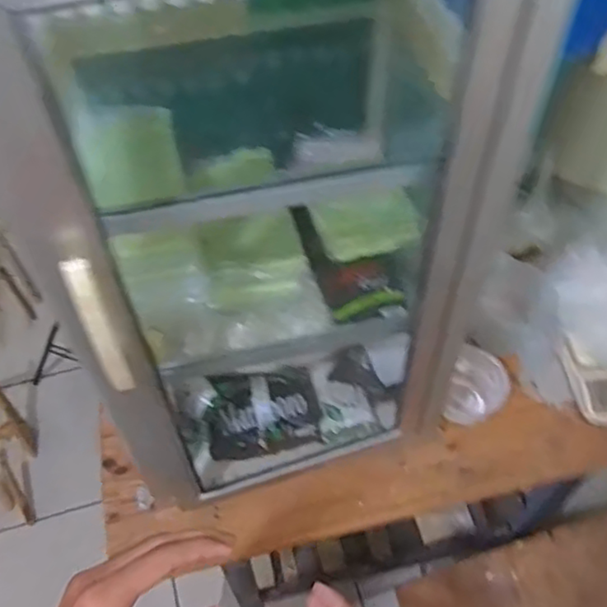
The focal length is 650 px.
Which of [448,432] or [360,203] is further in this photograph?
[448,432]

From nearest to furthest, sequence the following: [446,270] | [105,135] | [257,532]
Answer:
[446,270]
[105,135]
[257,532]

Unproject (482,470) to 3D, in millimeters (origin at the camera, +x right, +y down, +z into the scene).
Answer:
(228, 209, 836)

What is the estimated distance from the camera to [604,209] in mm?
921

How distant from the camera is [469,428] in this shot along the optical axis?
0.85 meters

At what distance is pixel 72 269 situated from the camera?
0.38 meters

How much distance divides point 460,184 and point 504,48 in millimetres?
109

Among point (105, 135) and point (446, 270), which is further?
point (105, 135)

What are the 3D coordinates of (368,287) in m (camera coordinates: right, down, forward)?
(0.079, -0.022, 0.789)

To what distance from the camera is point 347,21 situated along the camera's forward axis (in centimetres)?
62.5

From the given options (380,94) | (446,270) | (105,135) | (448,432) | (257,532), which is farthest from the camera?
(448,432)

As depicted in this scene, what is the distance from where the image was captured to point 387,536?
1190mm

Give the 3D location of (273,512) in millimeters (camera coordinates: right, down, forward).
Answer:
(-36, 245, 784)

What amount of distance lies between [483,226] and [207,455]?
448 millimetres

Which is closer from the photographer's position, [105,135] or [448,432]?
[105,135]

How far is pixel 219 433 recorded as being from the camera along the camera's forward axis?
2.471ft

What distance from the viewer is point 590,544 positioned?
32.66 inches

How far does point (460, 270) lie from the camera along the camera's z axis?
0.56 metres

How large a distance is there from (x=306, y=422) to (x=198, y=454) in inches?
5.24

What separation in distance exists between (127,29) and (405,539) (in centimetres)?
98.7

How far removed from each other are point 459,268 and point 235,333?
0.31m

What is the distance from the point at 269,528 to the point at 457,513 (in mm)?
544

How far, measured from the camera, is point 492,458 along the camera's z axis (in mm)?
841
